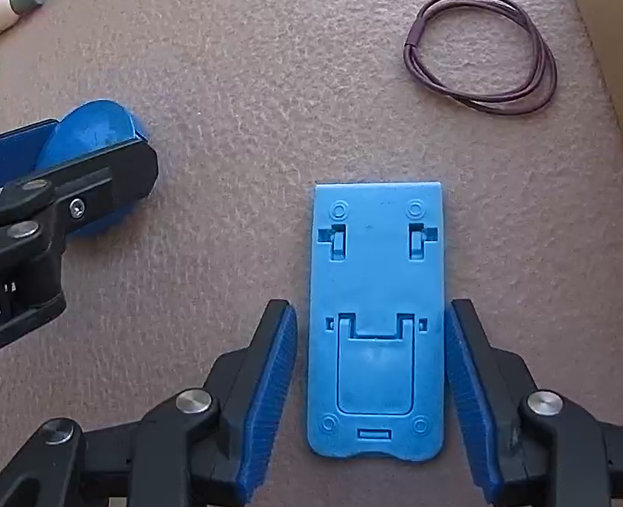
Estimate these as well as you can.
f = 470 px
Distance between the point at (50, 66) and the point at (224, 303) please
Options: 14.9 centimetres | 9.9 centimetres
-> 14.9 centimetres
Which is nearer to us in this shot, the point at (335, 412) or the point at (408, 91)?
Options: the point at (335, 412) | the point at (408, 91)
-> the point at (335, 412)
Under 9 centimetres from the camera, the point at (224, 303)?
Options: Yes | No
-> No
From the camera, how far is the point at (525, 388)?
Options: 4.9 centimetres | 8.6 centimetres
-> 8.6 centimetres
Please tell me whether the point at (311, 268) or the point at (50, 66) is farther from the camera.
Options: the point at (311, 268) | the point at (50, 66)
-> the point at (50, 66)
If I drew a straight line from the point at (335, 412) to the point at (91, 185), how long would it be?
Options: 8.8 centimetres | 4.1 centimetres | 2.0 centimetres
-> 8.8 centimetres
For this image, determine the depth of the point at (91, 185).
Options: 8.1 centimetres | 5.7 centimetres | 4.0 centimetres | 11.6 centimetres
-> 11.6 centimetres
